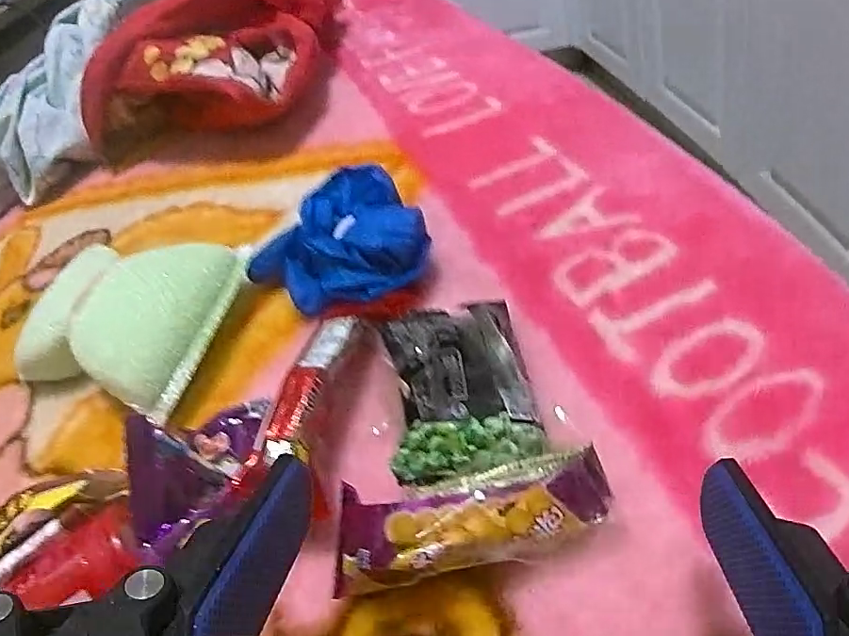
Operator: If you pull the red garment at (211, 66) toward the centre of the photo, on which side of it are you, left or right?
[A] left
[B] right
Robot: B
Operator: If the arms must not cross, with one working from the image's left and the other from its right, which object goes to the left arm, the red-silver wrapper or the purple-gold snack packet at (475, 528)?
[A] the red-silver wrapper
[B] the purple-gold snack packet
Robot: A
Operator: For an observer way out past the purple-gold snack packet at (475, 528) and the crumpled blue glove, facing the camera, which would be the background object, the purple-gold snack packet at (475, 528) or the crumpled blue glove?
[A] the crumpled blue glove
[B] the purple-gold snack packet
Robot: B
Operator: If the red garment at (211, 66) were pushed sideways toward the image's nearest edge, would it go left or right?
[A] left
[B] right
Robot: A
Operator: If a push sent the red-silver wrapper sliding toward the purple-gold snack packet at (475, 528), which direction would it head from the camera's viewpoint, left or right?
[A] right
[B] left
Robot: A
